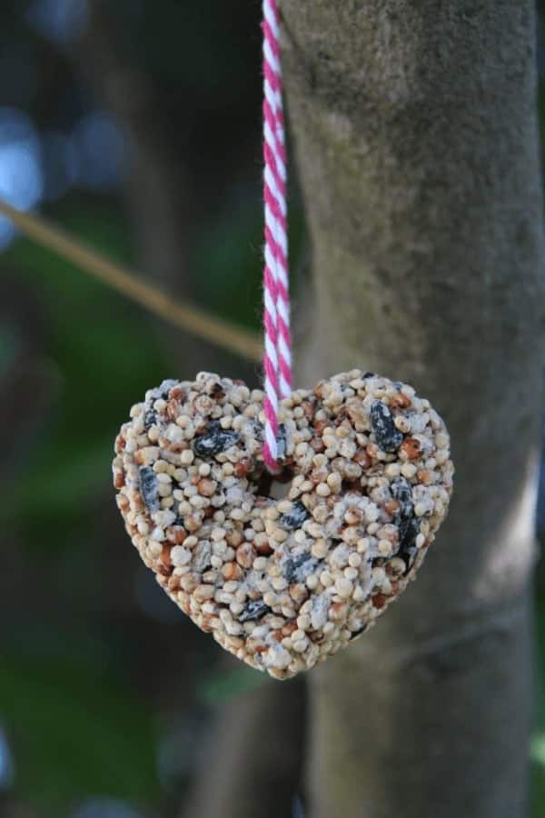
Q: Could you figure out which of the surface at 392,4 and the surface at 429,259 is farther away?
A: The surface at 429,259.
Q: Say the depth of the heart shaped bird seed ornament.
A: Roughly 29.8 cm.
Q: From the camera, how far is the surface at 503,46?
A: Roughly 31.6 cm.
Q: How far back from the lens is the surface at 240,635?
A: Roughly 29.8 cm.
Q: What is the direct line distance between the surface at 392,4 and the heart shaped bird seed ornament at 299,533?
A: Roughly 10.6 cm.
